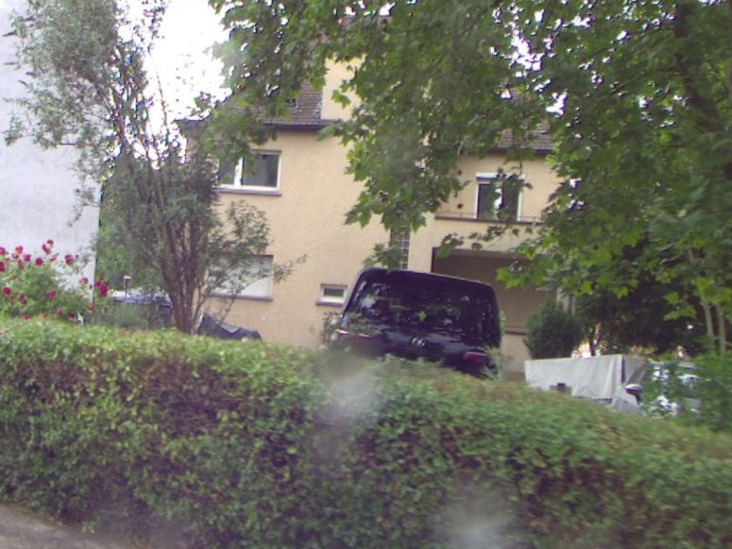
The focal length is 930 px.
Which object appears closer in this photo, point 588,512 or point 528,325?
point 588,512

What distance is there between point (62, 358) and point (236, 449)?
4.33ft

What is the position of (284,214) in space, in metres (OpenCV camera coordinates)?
(-2.43, -1.70, 27.52)

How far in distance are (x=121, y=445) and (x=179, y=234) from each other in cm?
232

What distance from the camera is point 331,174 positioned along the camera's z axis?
27604mm

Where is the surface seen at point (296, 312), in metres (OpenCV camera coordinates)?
(-2.08, 1.05, 27.32)

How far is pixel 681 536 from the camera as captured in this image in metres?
3.72

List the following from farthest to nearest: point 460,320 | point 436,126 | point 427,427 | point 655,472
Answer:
1. point 460,320
2. point 436,126
3. point 427,427
4. point 655,472

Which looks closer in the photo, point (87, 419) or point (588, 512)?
point (588, 512)

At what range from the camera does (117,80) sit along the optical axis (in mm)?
6855

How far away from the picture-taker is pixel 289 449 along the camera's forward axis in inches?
171

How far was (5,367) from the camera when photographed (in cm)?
507

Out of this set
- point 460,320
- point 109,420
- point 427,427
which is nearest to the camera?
point 427,427

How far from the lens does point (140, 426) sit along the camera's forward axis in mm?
4626

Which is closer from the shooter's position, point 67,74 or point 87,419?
point 87,419

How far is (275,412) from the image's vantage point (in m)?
4.29

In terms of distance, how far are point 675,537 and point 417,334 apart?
20.6ft

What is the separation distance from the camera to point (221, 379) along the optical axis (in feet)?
15.5

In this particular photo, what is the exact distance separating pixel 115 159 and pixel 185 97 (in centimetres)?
120

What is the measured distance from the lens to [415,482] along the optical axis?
4.03m

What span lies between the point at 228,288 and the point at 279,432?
3352mm

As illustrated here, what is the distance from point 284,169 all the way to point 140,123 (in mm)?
19948

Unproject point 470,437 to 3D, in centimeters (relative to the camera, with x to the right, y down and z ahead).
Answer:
(41, 64, 394)
